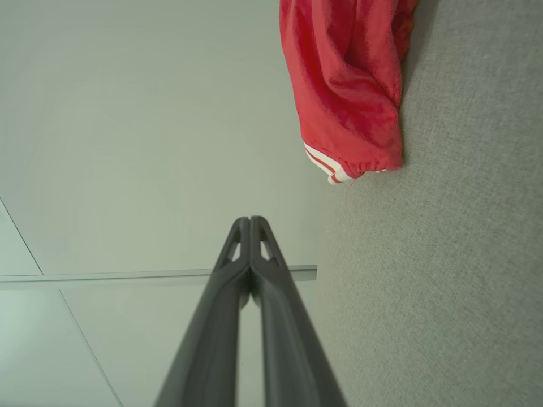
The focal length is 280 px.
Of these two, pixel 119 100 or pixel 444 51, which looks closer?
pixel 444 51

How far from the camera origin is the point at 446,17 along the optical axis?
16.6 centimetres

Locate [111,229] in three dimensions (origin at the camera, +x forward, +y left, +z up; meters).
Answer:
(0.526, 0.318, -0.052)

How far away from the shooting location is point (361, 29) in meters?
0.19

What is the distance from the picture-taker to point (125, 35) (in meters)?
0.38

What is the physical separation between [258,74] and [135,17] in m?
0.19

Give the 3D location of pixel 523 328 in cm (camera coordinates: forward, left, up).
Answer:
(13.4, -11.5, -5.7)

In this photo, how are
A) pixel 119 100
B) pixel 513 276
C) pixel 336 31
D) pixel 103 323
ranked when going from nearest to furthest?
pixel 513 276, pixel 336 31, pixel 119 100, pixel 103 323

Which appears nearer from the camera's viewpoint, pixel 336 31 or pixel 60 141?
pixel 336 31

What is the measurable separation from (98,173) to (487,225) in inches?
20.95

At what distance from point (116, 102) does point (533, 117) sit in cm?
47.9

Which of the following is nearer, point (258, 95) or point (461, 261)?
point (461, 261)

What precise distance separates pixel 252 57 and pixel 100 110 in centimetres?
25.7

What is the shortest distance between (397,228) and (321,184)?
305mm

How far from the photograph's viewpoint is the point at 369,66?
200 mm

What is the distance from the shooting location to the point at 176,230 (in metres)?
0.54

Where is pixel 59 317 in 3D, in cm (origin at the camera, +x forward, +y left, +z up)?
(62.9, 52.2, -28.4)

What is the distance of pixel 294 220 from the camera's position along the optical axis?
55.4 centimetres

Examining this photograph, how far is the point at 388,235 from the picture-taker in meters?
0.24

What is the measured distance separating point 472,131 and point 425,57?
2.50 inches

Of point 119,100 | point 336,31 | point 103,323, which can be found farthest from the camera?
point 103,323

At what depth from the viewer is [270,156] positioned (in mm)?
487

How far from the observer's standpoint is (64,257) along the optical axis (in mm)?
547
